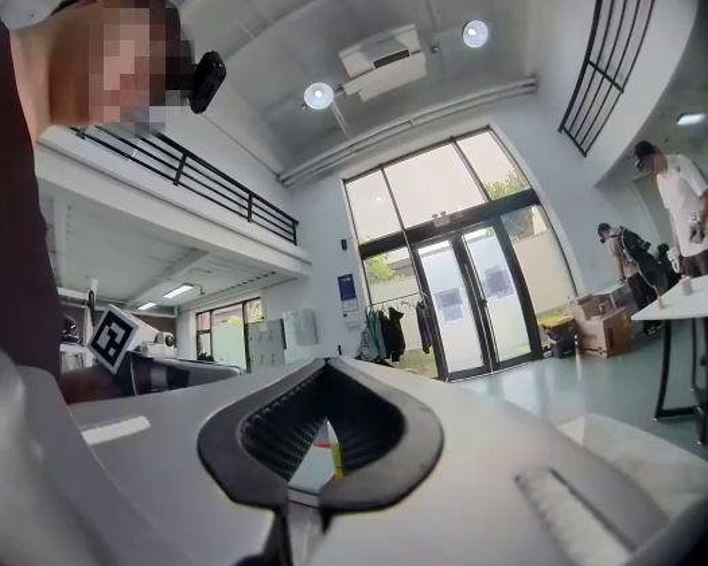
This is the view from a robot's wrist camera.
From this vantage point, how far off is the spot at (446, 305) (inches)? The spot at (446, 305) sits about 127.4 inches away.
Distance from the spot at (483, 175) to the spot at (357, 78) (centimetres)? I'd say 289.8 centimetres.
